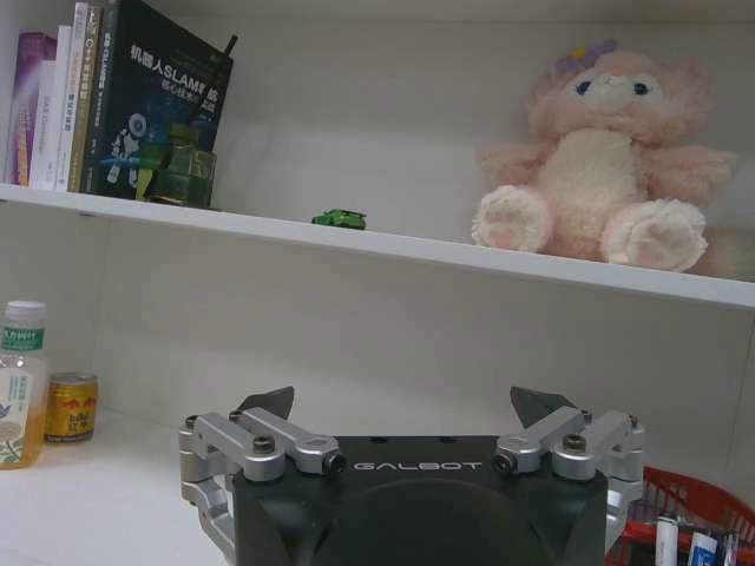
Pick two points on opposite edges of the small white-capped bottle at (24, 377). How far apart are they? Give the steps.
Real size ≈ 20.5 cm
Opposite edges: (24, 301), (24, 466)
Size in pixels = 466 - 301 = 165 px
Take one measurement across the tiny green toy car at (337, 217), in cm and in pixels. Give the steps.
Real size ≈ 5.3 cm
Opposite edges: (318, 215), (365, 221)
Size in pixels = √((365 - 318)² + (221 - 215)²) = 47 px
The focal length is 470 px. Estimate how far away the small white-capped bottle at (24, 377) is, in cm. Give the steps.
Distance from the camera = focal length × real size / size in pixels = 470 × 20.5 / 165 = 58.4 cm
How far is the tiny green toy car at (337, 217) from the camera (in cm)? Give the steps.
Distance from the camera = focal length × real size / size in pixels = 470 × 5.3 / 47 = 53.0 cm
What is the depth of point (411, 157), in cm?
65.3
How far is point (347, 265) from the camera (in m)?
0.680
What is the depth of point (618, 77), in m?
0.480
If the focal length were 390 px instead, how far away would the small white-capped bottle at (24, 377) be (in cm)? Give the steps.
Distance from the camera = focal length × real size / size in pixels = 390 × 20.5 / 165 = 48.5 cm
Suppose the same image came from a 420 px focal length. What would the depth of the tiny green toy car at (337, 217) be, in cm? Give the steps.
Distance from the camera = focal length × real size / size in pixels = 420 × 5.3 / 47 = 47.4 cm
